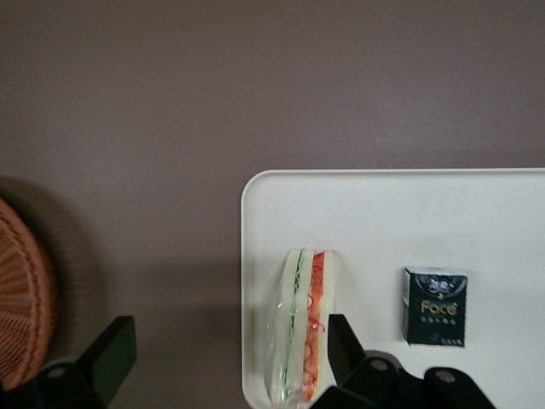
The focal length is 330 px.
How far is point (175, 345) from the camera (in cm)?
37.8
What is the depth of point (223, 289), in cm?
37.0
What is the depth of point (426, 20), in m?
0.335
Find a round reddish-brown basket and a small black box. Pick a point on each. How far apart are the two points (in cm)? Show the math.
Round reddish-brown basket: at (20, 246), depth: about 33.8 cm
Small black box: at (434, 297), depth: about 31.4 cm
Offset across the image: about 41.8 cm
Depth offset = 33.8 - 31.4 = 2.4 cm
Straight-line distance = sqrt(offset across the image^2 + depth offset^2) = sqrt(41.8^2 + 2.4^2) = 41.9 cm
